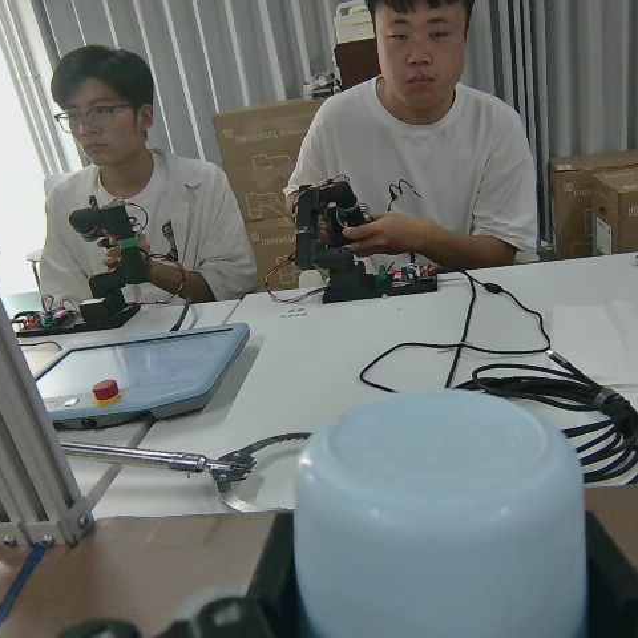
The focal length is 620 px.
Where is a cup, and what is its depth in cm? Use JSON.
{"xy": [439, 513], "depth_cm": 10.4}
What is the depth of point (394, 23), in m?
1.112
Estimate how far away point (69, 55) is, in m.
1.251
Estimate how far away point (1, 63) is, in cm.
302.8
